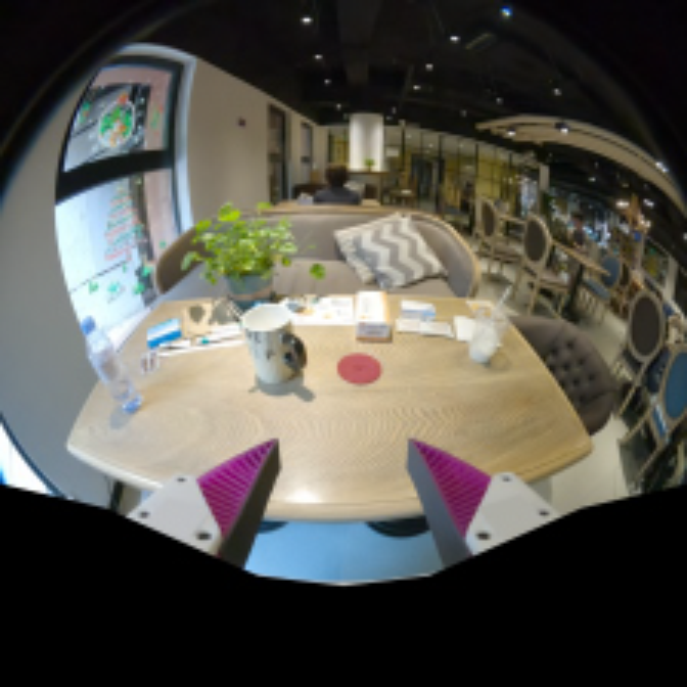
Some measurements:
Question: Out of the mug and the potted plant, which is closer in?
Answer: mug

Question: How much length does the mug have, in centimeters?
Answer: 15.0

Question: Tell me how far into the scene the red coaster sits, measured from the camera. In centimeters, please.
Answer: 54.1

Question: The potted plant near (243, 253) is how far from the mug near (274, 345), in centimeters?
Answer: 30.5

